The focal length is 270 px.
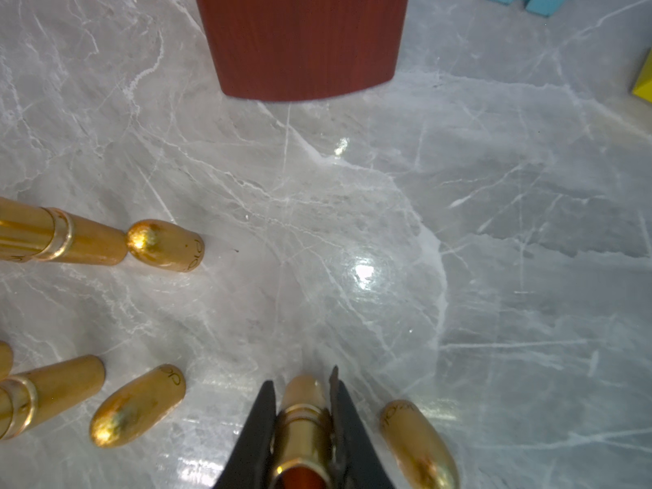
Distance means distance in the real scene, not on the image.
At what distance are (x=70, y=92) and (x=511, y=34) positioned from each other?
0.813 ft

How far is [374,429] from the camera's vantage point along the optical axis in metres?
0.12

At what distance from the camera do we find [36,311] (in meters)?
0.13

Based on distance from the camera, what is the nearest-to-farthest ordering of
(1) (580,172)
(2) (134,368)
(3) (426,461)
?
(3) (426,461) → (2) (134,368) → (1) (580,172)

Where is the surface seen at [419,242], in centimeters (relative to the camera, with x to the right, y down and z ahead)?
(4.4, -0.1, 13.8)

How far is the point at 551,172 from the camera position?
5.70 inches

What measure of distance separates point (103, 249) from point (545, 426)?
0.681 feet

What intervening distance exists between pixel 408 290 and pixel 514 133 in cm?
9.3

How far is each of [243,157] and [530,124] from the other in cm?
14.8

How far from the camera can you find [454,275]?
0.14 m

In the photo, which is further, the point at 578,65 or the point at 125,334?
the point at 578,65

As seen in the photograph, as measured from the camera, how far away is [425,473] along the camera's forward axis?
92 mm

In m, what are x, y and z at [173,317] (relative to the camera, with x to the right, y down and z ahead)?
(-0.075, 0.033, 0.129)

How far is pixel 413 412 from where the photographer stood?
4.64 inches

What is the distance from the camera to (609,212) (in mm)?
143

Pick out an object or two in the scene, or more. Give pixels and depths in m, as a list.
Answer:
- uncapped lipstick (301, 427): 0.074 m

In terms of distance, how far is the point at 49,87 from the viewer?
14.3 centimetres

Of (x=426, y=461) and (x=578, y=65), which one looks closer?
(x=426, y=461)
